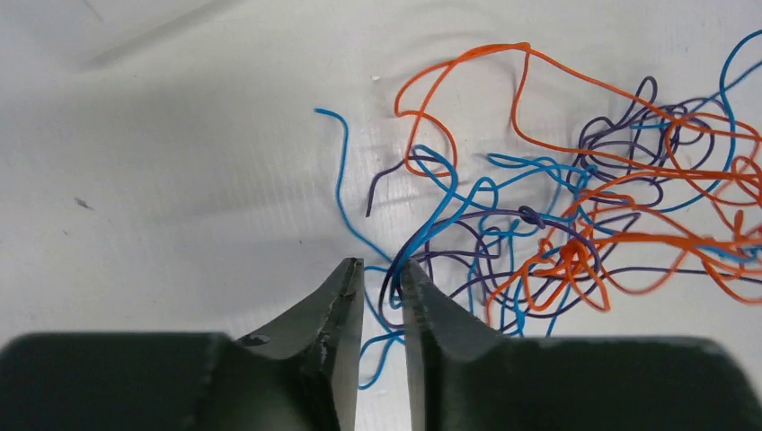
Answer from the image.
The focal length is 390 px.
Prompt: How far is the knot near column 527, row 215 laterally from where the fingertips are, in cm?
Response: The left-right offset of the knot near column 527, row 215 with respect to the end effector is 7.8 centimeters right.

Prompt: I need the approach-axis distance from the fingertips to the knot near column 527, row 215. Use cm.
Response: Measured along the approach axis, the fingertips are short of the knot near column 527, row 215 by 5.4 centimeters.

